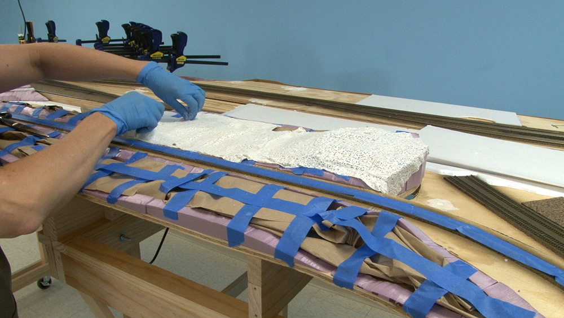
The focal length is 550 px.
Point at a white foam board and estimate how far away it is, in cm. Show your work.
Position in the image: (299, 119)
Endpoints: (223, 114), (406, 129)
Span in the image = sqrt((406 - 223)^2 + (129 - 114)^2) = 184 px
Physical span ≈ 50.9 cm
Distance = focal length * physical span / span in the image = 550 * 50.9 / 184 = 152.1 cm
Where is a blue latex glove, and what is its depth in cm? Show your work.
Position in the image: (133, 112)
Endpoints: (91, 110), (162, 114)
Span in the image = sqrt((162 - 91)^2 + (114 - 110)^2) = 71 px
Physical span ≈ 15.6 cm
Distance = focal length * physical span / span in the image = 550 * 15.6 / 71 = 120.8 cm
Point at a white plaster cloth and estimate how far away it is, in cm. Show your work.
Position in the image: (302, 148)
Endpoints: (137, 135), (421, 162)
Span in the image = sqrt((421 - 137)^2 + (162 - 135)^2) = 285 px
Physical span ≈ 59.2 cm
Distance = focal length * physical span / span in the image = 550 * 59.2 / 285 = 114.2 cm
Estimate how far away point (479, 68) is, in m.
2.139
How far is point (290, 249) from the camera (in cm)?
88.1
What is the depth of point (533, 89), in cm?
205.8
